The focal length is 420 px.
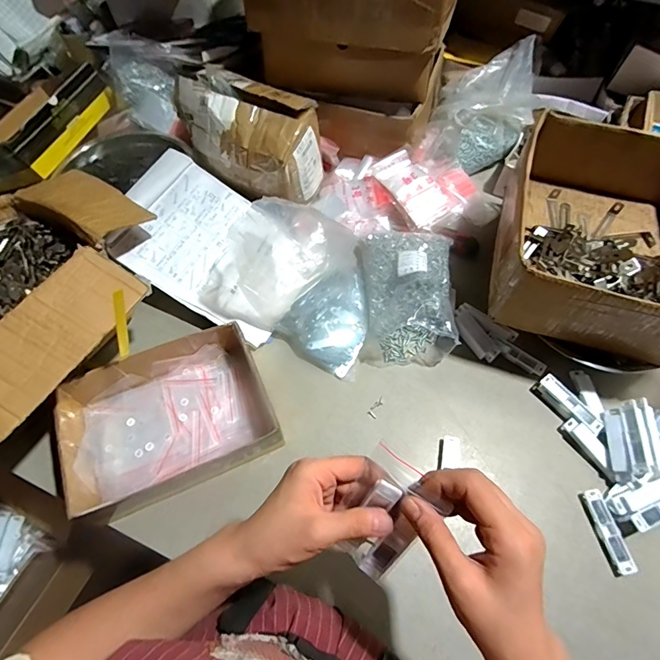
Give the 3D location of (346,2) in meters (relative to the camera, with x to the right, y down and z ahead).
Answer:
(0.023, -0.464, 0.591)

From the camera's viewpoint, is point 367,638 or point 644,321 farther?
point 644,321

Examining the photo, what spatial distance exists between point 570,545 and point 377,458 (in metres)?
0.252

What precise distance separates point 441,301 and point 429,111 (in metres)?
0.451

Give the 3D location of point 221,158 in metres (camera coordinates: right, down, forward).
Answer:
(-0.177, -0.279, 0.679)

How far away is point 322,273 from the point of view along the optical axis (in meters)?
0.638

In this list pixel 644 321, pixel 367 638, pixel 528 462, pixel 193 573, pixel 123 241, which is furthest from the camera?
pixel 123 241

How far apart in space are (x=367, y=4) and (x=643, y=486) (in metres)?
0.738

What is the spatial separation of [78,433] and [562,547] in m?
0.622

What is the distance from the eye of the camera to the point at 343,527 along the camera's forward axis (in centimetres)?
33.0

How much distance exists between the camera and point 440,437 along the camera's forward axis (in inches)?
22.36

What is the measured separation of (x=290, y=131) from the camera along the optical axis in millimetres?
638

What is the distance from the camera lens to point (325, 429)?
1.904 ft

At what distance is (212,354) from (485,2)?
0.879 meters

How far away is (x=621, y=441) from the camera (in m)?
0.532

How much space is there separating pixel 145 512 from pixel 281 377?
0.801ft

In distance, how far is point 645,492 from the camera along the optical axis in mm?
513

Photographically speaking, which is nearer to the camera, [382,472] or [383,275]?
[382,472]

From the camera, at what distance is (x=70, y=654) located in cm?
32.3

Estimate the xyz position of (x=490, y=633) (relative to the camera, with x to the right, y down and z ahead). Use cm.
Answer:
(10.3, 19.5, 26.7)

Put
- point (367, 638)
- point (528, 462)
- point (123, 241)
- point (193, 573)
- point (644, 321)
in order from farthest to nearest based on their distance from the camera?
point (123, 241) → point (528, 462) → point (644, 321) → point (367, 638) → point (193, 573)

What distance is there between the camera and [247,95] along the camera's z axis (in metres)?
0.670

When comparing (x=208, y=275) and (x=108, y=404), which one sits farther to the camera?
(x=208, y=275)
